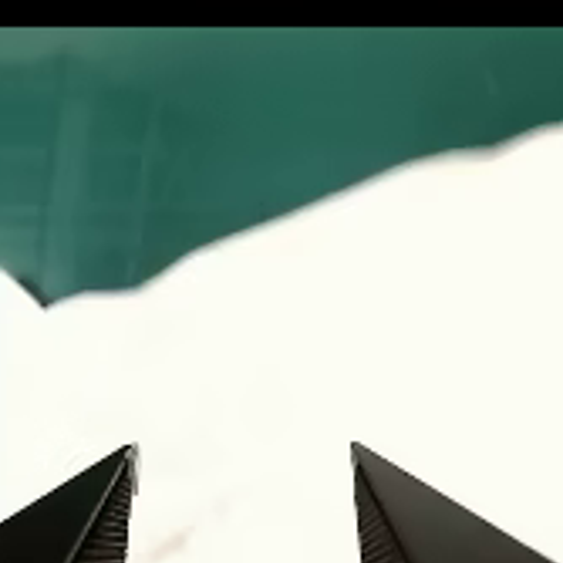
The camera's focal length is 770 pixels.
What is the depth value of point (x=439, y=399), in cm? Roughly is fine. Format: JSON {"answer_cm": 31}
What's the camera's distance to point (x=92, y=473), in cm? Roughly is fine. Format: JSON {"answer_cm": 14}
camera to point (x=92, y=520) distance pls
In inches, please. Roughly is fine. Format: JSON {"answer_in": 5}
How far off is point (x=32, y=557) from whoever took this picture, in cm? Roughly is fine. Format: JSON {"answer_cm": 11}
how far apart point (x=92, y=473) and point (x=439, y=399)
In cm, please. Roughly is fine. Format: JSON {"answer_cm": 19}
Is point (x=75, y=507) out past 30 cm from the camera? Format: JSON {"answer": false}
